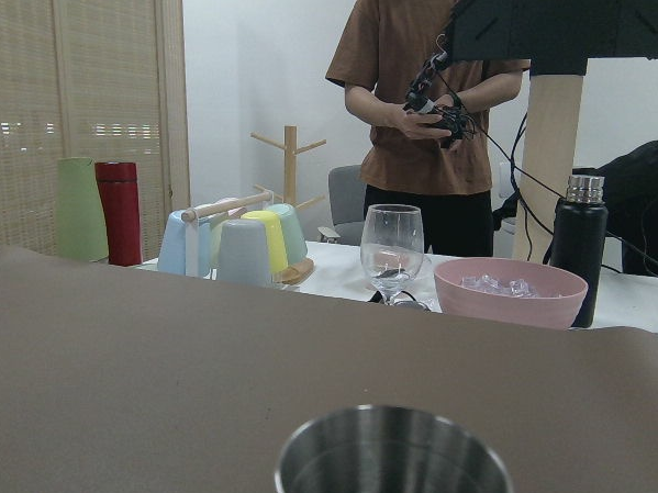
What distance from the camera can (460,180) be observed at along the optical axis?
1.397 metres

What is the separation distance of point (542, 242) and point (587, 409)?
2.418 feet

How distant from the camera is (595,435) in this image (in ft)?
1.045

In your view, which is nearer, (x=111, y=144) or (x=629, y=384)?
(x=629, y=384)

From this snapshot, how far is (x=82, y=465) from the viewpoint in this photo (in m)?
0.280

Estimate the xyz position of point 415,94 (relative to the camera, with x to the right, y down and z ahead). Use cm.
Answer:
(19.9, -34.9, 117.7)

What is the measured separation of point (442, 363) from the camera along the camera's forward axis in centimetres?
41.0

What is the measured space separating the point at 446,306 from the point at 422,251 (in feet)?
0.355

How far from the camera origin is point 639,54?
92.7cm

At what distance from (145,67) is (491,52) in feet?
4.013

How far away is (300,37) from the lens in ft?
7.959

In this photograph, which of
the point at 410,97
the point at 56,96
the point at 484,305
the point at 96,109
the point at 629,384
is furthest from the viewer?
the point at 96,109

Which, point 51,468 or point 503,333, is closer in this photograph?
point 51,468

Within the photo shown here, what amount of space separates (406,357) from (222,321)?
0.592 ft

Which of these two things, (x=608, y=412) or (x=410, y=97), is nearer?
(x=608, y=412)

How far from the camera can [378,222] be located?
0.593 m

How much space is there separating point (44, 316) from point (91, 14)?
1.357 metres

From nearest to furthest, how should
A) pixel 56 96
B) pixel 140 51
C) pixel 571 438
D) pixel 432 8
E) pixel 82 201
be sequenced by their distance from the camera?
1. pixel 571 438
2. pixel 82 201
3. pixel 432 8
4. pixel 56 96
5. pixel 140 51

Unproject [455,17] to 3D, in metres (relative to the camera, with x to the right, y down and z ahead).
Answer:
(0.253, -0.461, 1.026)

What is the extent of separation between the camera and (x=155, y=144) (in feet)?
6.059

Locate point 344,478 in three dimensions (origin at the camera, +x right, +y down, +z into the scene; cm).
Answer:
(0.7, 11.1, 24.5)

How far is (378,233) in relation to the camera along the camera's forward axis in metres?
0.593

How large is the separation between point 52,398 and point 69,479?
9.6 centimetres
